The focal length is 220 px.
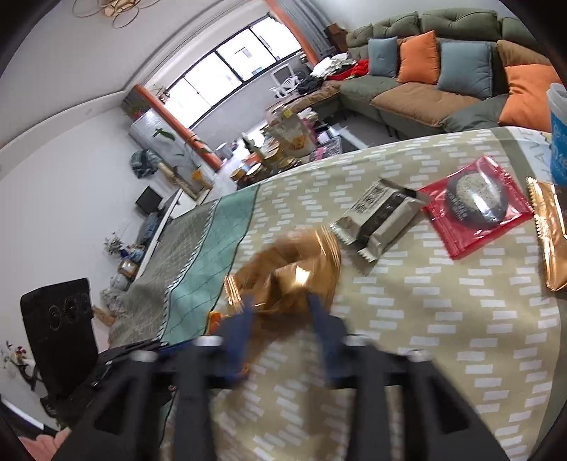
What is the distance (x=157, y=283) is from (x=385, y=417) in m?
0.316

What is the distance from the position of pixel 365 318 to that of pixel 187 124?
16.446 feet

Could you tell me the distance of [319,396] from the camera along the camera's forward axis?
0.331 ft

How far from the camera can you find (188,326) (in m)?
0.206

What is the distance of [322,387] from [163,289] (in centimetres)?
24.2

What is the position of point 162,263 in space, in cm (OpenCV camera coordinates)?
(-20.0, 3.2, 33.1)

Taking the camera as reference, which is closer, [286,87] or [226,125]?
[286,87]

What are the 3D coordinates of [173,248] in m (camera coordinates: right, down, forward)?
(-0.183, 0.007, 0.344)

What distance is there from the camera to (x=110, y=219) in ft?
6.112

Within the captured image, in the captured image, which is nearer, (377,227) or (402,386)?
(402,386)

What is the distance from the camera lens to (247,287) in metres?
0.162

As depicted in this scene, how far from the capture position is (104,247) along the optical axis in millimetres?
1681

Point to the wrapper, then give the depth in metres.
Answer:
[298,273], 0.134 metres

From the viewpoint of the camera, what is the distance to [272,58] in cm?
332.1

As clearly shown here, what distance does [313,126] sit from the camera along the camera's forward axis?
1.033 m

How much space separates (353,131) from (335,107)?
0.448 m

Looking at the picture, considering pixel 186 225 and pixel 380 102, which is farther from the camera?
pixel 380 102

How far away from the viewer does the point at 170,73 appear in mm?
3046
